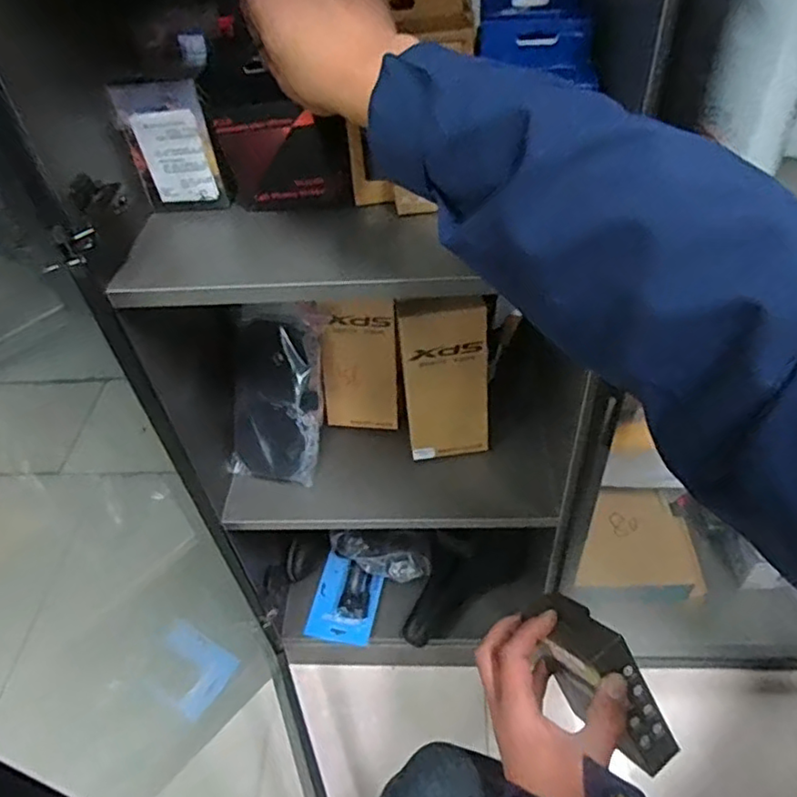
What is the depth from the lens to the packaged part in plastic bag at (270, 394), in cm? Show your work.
Edge pixels: (283, 304), (276, 481)
Actual span across the line of sight ≈ 20.3 cm
Span in the image = √((283 - 276)² + (481 - 304)²) = 177 px
Focal length ≈ 620 px
Distance = focal length · actual span / span in the image = 620 · 20.3 / 177 = 71.1 cm
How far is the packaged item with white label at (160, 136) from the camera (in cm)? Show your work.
Edge pixels: (148, 81), (188, 208)
Actual span across the line of sight ≈ 11.0 cm
Span in the image = √((188 - 148)² + (208 - 81)²) = 133 px
Distance = focal length · actual span / span in the image = 620 · 11.0 / 133 = 51.3 cm
